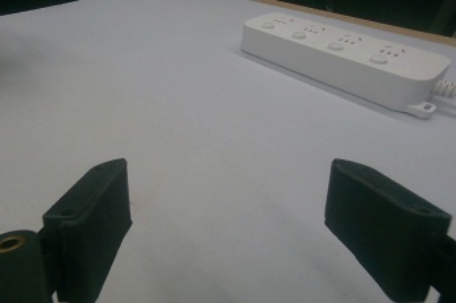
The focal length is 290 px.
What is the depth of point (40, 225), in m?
0.17
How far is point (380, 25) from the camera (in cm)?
44.7
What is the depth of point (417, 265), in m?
0.07
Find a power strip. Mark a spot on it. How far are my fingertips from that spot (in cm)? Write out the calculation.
Where the fingertips would meet: pixel (218, 174), depth ≈ 11.2 cm
Power strip: pixel (344, 55), depth ≈ 26.1 cm
Forward = object depth - fingertip depth = 26.1 - 11.2 = 14.9 cm
Right of the fingertips ≈ 12.8 cm
Down from the fingertips ≈ -10.0 cm
Straight-line distance = √(forward² + right² + down²) = √(14.9² + 12.8² + (-10.0)²) = 22.0 cm
